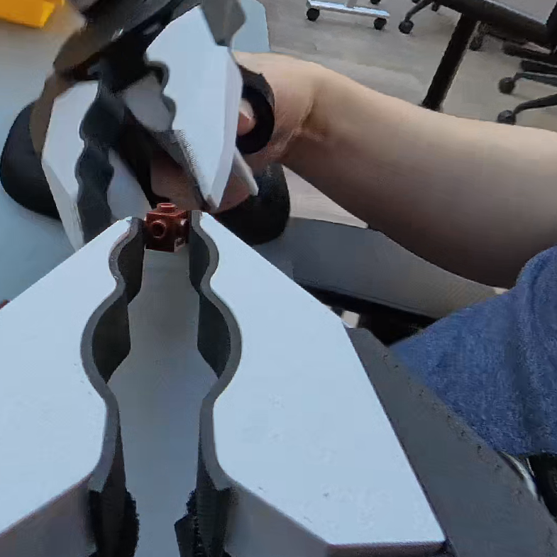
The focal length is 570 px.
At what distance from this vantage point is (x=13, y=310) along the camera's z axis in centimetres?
9.3

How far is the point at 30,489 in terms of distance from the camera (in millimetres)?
66

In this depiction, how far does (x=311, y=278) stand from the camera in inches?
17.33

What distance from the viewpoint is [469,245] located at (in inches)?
14.78

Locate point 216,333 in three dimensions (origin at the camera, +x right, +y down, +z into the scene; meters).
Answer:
(-0.013, 0.010, 0.103)

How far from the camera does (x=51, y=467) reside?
6.8cm

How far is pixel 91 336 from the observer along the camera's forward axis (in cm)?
9.0

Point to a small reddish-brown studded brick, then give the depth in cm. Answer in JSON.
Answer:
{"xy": [165, 228], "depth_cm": 14.0}

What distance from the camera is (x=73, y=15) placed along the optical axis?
0.51 m

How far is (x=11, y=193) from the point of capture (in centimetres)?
31.1
